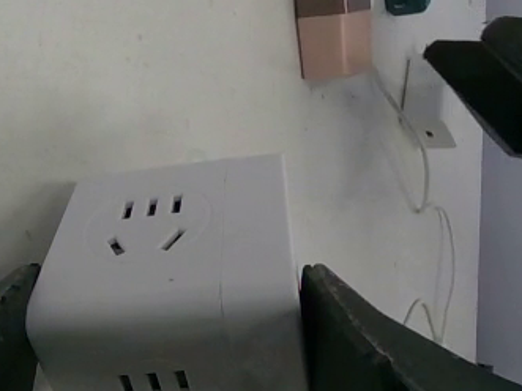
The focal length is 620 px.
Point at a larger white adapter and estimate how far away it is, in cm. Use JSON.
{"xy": [163, 323], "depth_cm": 12.5}
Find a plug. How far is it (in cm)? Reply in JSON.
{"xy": [331, 13], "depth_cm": 29.6}
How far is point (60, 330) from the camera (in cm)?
12.7
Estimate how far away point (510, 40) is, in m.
0.260
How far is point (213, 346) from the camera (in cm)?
12.7
